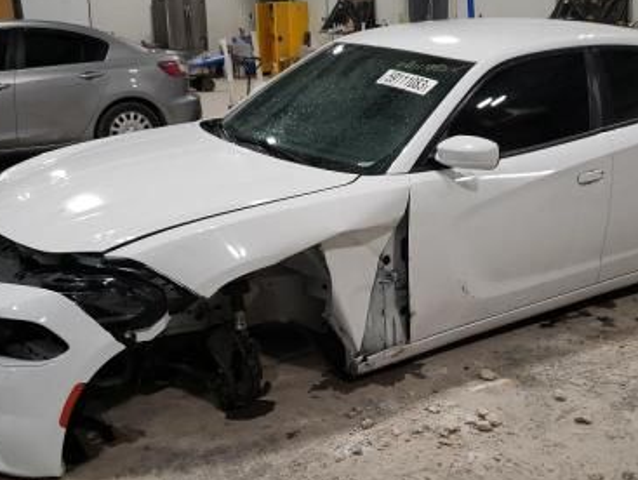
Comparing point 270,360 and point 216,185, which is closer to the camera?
point 216,185

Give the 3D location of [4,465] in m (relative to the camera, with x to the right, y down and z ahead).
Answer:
(-1.02, 0.73, 2.78)

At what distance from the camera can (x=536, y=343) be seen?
12.4 ft

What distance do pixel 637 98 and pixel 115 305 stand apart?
101 inches

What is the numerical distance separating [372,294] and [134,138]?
153 centimetres

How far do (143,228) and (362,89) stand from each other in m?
1.32

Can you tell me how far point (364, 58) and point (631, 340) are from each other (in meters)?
1.81

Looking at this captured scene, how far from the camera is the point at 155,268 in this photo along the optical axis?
8.86ft

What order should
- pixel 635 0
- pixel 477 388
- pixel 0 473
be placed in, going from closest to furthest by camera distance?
pixel 0 473, pixel 477 388, pixel 635 0

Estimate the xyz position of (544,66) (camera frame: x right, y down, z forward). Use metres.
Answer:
(0.99, -0.76, 3.60)

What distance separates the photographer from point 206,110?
12183mm

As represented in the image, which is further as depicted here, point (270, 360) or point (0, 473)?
point (270, 360)

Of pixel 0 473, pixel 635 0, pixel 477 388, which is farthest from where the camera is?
pixel 635 0

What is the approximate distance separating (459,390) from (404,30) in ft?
5.82

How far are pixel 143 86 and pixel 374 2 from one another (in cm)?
939

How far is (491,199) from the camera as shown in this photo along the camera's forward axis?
3.30 meters

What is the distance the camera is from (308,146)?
3460 millimetres

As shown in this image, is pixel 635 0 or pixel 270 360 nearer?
pixel 270 360

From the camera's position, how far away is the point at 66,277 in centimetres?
270

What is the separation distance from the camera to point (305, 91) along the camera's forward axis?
3909 mm

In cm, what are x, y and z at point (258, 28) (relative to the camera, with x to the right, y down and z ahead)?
(-124, -435, 1725)

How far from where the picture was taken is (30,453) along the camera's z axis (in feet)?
8.94

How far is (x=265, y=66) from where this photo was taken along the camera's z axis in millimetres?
17114
